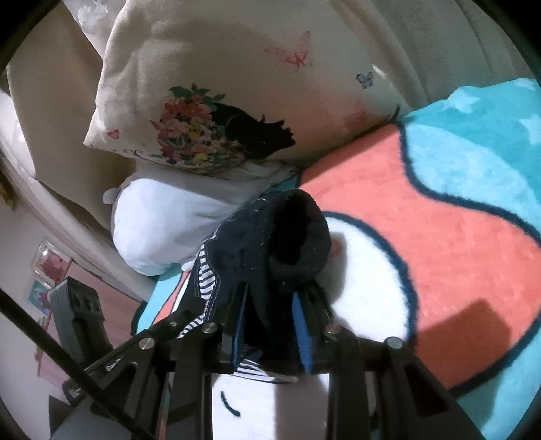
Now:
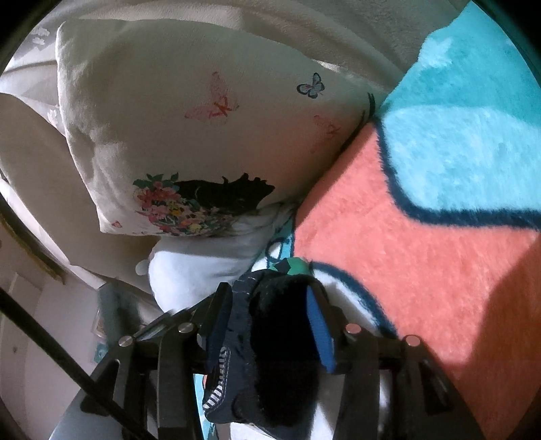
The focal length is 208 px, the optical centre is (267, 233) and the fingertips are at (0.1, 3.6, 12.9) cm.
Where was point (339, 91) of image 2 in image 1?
[381, 92]
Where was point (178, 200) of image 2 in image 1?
[206, 122]
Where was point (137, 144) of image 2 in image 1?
[204, 51]
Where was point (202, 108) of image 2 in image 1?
[283, 51]
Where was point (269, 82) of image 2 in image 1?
[341, 60]
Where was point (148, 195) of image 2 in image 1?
[178, 106]
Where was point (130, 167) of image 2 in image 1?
[179, 70]
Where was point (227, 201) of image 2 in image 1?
[250, 139]
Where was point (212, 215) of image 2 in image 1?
[227, 149]
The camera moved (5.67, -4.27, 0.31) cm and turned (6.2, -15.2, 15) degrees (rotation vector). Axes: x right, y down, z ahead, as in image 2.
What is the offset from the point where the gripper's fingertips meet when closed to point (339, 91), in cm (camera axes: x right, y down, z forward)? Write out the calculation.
Match in image 1: (381, 92)
Lens distortion: too large to triangulate
Depth ~ 13.7 cm
Right of the camera ~ 6.1 cm
Down from the camera ~ -12.0 cm
From the fingertips = (right, down, depth) - fingertips = (6.1, -12.0, 13.7) - (0.1, 3.6, 12.9) = (6.0, -15.6, 0.8) cm
Would the fingertips close on that exact spot? no
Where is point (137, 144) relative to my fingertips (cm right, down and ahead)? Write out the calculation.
Match in image 1: (204, 51)
Lens distortion: significant, but it mostly cancels in the depth
Corrected for the turn = (204, 51) rotated by (-6.2, 15.2, -15) degrees = (227, 109)
Parallax in x = 227 - 137 = 90 px
Pixels from centre = 227 - 267 = -40 px
Depth = (focal length * move right - pixels from centre * move ahead) / parallax = (208 * 5.67 - (-40) * 0.31) / 90 = (1179.36 - (-12.4)) / 90 = 1191.76 / 90 = 13.2 cm
Right of the camera ~ -10.5 cm
Down from the camera ~ -7.2 cm
From the fingertips = (right, down, depth) - fingertips = (-10.5, -7.2, 13.2) - (0.1, 3.6, 12.9) = (-10.6, -10.8, 0.3) cm
Would the fingertips close on that exact spot? no
